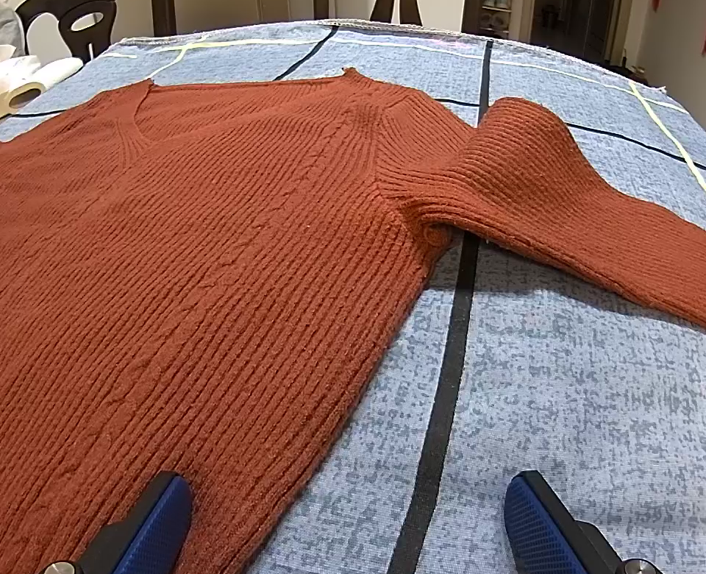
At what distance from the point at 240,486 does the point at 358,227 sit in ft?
0.34

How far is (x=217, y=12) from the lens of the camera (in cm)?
98.3

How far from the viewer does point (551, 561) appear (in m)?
0.07

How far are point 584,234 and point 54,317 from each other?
0.720ft

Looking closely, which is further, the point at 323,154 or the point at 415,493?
the point at 323,154

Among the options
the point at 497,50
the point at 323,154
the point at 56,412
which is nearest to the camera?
the point at 56,412

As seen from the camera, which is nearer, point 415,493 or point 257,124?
point 415,493

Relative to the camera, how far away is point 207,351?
13.5cm

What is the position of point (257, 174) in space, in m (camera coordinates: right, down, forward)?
(-0.047, -0.057, 0.216)

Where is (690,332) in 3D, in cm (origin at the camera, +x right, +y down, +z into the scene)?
(13.5, 1.2, 14.4)

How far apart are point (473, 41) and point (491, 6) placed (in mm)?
2910

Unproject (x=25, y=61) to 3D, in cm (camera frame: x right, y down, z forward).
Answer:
(-50.9, -38.9, 51.7)

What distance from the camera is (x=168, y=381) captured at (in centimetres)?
12.7

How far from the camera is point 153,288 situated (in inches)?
6.25

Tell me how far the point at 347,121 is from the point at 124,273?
15.8 cm

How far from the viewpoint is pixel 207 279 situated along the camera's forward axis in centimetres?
16.0

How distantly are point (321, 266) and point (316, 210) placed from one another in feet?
0.11

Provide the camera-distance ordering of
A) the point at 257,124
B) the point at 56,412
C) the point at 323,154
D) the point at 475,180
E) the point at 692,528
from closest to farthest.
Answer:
1. the point at 692,528
2. the point at 56,412
3. the point at 475,180
4. the point at 323,154
5. the point at 257,124

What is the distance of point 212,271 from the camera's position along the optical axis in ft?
0.54

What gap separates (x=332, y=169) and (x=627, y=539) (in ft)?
0.62

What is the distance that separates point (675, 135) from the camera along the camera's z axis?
0.31 m

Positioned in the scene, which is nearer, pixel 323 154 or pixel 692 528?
pixel 692 528

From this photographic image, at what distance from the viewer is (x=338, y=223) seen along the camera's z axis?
17.5 centimetres
